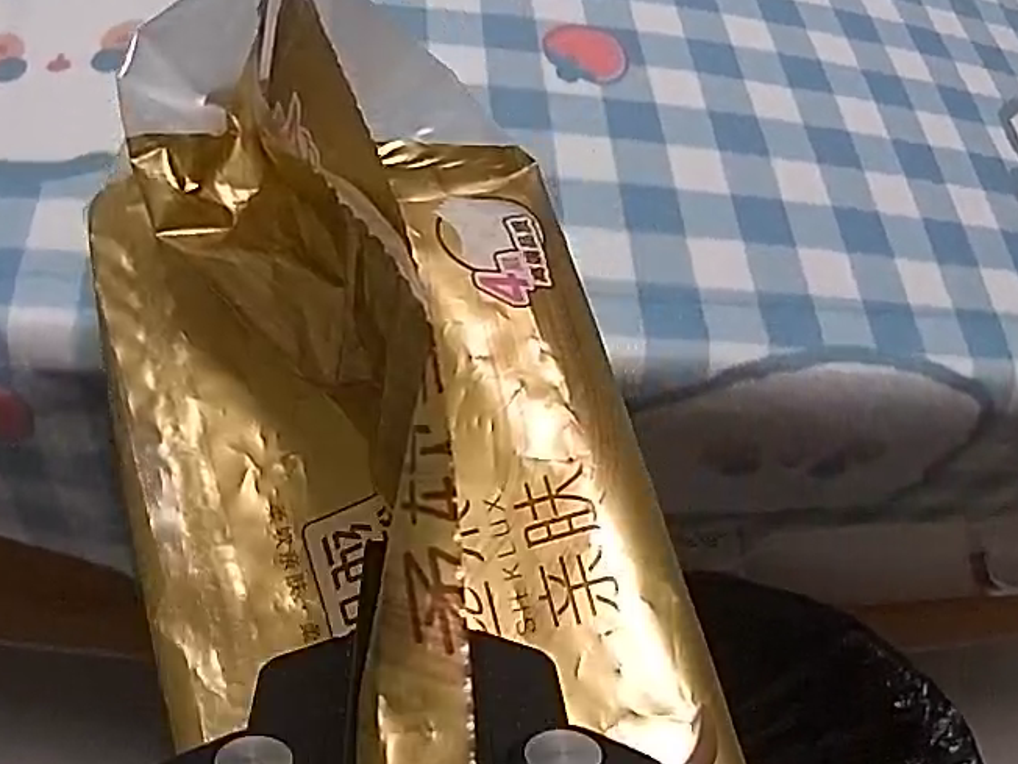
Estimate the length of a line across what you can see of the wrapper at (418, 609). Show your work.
Actual size ≈ 7.9 cm
Edges: (158, 659), (675, 561)
Apparent size = √((675 - 158)² + (659 - 561)²) = 526 px
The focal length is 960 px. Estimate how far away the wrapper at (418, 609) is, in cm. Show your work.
Depth = focal length × actual size / apparent size = 960 × 7.9 / 526 = 14.4 cm
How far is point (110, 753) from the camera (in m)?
0.552
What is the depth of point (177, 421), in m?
0.147
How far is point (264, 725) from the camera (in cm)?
8.8
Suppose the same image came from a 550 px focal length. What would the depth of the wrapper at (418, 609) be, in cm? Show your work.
Depth = focal length × actual size / apparent size = 550 × 7.9 / 526 = 8.3 cm
